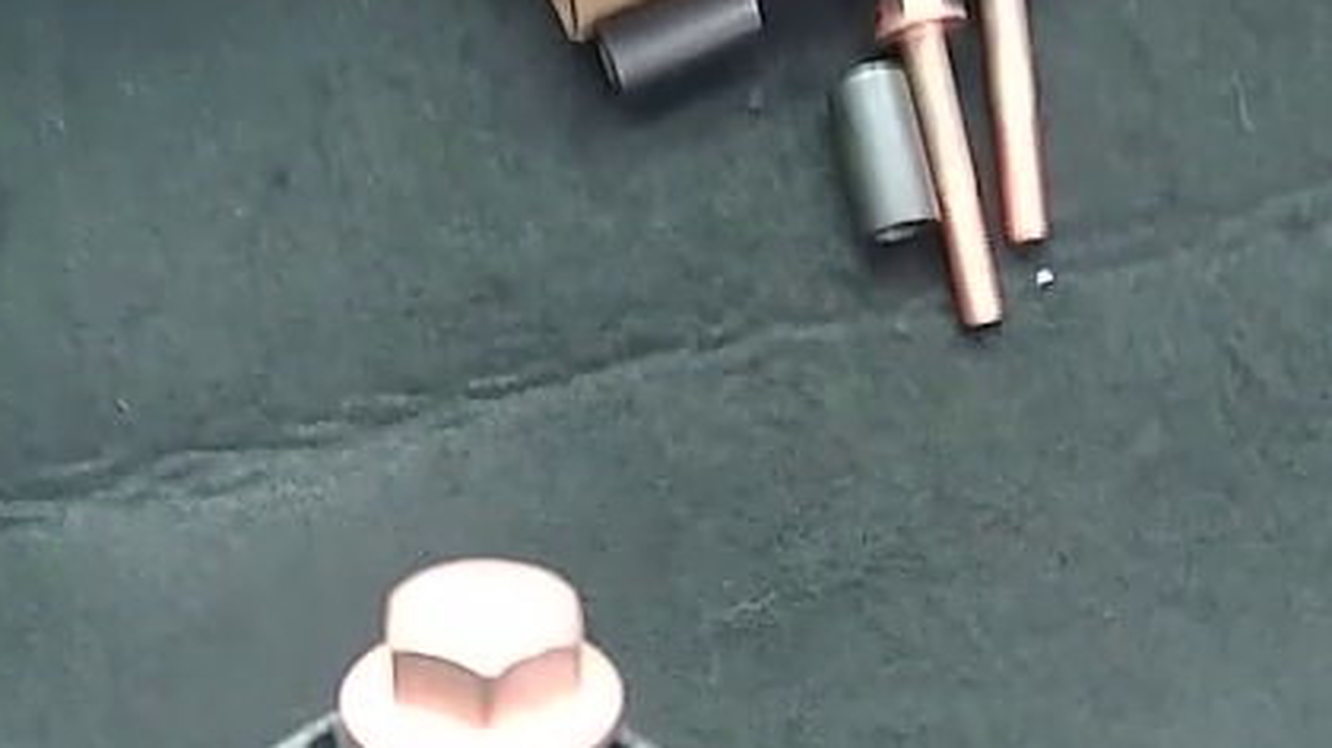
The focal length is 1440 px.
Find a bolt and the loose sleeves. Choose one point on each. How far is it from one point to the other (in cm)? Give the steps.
Bolt: at (480, 673), depth ≈ 11.2 cm
Loose sleeves: at (883, 144), depth ≈ 31.2 cm
Gap in the image plane ≈ 11.6 cm
Depth gap = 31.2 − 11.2 = 20.0 cm
Distance = √(gap in the image plane² + depth gap²) = √(11.6² + 20.0²) = 23.1 cm
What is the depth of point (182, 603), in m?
0.316
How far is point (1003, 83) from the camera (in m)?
0.314
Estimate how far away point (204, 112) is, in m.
0.329
